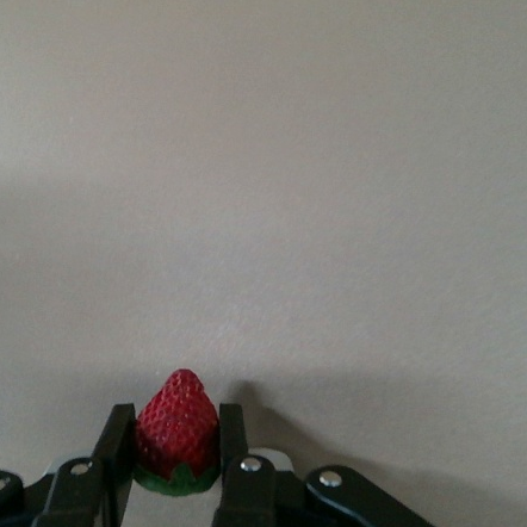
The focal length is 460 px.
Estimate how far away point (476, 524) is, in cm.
13.1
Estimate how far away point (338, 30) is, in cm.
18.9
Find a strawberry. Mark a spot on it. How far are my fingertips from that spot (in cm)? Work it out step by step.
Where the fingertips would meet: pixel (177, 432), depth ≈ 16.4 cm
Strawberry: pixel (177, 426), depth ≈ 13.7 cm
Ahead = object depth − fingertip depth = 13.7 − 16.4 = -2.7 cm
Right of the fingertips ≈ 0.2 cm
Down from the fingertips ≈ -1.2 cm
Total distance = √(ahead² + right² + down²) = √((-2.7)² + 0.2² + (-1.2)²) = 3.0 cm
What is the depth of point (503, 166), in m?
0.15
